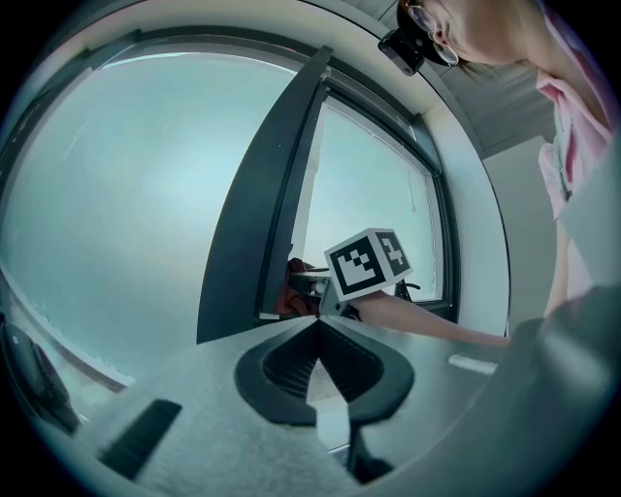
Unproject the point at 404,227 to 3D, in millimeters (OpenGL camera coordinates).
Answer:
(389, 76, -564)

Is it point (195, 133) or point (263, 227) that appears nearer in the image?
point (263, 227)

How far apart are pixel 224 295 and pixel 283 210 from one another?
6.86 inches

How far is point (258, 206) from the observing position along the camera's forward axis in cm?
21.8

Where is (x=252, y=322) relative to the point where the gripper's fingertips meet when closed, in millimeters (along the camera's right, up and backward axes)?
(-91, -55, -72)

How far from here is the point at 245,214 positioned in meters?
0.21

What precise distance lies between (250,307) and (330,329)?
0.14 metres

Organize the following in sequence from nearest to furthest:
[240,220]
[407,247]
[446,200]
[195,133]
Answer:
[240,220] → [195,133] → [407,247] → [446,200]

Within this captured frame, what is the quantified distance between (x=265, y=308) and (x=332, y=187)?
384 millimetres

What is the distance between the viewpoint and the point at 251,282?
193 millimetres

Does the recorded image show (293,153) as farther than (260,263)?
Yes

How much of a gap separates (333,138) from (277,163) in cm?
39.9

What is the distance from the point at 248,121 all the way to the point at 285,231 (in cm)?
37.2

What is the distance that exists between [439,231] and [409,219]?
24.8 cm

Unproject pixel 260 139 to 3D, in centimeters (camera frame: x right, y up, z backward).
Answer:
(-10.3, 21.0, -24.4)

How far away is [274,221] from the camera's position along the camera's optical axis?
0.24 metres

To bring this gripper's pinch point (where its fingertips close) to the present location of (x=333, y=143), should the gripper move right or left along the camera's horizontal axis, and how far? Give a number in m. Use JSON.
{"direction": "right", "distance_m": 0.071}

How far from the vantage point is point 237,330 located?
17.1cm

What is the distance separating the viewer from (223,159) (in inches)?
11.52

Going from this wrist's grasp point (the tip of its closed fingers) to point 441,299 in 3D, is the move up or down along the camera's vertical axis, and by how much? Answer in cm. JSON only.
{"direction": "down", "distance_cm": 21.1}

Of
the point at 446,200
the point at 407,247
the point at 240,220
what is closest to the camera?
the point at 240,220

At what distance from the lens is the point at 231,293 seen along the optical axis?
178 millimetres

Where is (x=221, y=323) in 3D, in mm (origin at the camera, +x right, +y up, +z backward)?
(-121, -105, -164)

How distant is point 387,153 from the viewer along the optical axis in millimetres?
630

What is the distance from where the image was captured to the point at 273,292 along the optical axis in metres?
0.23

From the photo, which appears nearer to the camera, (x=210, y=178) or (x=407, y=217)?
(x=210, y=178)

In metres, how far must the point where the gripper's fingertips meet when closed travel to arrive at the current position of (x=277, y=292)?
0.14
